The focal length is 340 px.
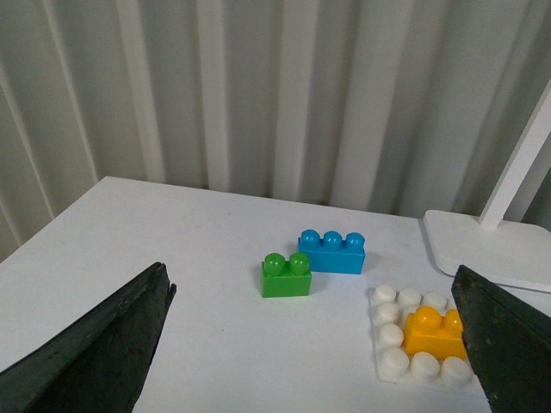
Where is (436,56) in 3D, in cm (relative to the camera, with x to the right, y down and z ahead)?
(26.9, -25.8, 56.7)

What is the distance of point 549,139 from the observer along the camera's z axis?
56.1 cm

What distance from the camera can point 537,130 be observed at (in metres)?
0.501

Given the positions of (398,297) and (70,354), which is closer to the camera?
(70,354)

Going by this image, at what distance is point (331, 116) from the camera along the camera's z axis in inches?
25.86

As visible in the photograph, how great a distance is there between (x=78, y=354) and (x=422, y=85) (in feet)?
2.151

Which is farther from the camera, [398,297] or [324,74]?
[324,74]

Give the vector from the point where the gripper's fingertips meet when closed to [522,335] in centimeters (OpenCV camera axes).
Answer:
(4.3, 0.9, -2.8)

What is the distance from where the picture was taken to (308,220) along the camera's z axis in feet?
2.062

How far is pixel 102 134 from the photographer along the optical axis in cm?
75.5

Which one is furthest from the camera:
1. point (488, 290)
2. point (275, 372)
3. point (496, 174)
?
point (496, 174)

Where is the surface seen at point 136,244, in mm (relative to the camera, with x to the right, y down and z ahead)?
(-219, 53, 545)

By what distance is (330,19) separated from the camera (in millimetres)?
553

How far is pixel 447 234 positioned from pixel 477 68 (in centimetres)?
27.2

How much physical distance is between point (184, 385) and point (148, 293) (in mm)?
321

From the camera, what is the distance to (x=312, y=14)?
534mm

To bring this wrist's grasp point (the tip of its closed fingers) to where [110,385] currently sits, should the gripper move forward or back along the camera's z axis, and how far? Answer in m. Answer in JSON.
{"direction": "back", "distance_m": 0.030}

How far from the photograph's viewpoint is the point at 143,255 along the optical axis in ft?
1.718

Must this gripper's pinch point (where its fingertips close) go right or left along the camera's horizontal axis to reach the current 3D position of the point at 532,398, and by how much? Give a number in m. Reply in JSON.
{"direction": "right", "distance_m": 0.044}

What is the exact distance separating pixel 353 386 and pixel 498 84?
20.17 inches

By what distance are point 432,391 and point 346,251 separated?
0.643 ft

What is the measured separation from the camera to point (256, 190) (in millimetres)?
771

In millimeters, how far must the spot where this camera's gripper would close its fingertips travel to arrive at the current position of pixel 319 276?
409

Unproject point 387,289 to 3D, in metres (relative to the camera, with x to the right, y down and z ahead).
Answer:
(0.150, 0.103, 0.453)

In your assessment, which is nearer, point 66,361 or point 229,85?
point 66,361

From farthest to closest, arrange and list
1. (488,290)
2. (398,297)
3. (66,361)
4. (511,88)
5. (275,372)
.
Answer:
(511,88), (398,297), (275,372), (488,290), (66,361)

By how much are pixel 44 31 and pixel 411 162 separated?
0.742 meters
